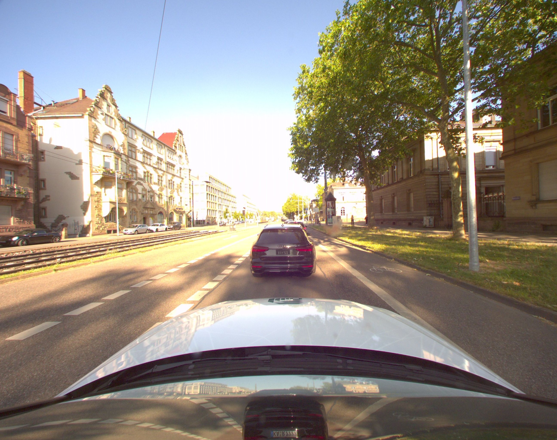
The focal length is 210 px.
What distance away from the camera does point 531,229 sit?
11822 millimetres

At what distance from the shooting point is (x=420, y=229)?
1840 cm

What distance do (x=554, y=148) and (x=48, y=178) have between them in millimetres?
48464

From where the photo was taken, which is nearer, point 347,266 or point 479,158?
point 347,266

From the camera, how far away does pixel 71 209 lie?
27.8m

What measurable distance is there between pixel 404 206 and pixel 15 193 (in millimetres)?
40401

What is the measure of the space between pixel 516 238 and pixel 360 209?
55.0 meters

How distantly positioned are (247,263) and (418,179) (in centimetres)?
2167

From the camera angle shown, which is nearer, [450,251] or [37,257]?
[450,251]

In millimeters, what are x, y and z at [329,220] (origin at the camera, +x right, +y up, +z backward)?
(6772, -230, -30194)

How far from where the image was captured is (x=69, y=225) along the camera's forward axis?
90.8ft

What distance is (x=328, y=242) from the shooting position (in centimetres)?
1393

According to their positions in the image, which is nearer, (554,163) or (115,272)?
(115,272)

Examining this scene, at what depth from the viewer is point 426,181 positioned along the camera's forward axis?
810 inches

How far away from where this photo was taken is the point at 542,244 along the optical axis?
7707 mm

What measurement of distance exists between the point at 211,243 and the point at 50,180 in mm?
30282

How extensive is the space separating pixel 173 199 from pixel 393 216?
45.8 metres

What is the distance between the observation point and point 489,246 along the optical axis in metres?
7.98

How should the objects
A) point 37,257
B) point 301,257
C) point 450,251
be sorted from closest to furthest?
point 301,257 < point 450,251 < point 37,257

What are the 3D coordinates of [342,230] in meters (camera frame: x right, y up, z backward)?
(6.31, -1.25, -22.02)

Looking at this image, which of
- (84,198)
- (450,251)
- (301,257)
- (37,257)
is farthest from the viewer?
(84,198)

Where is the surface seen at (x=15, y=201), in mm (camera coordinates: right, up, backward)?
(-25703, 1608, -20075)

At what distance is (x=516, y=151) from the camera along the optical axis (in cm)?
1246
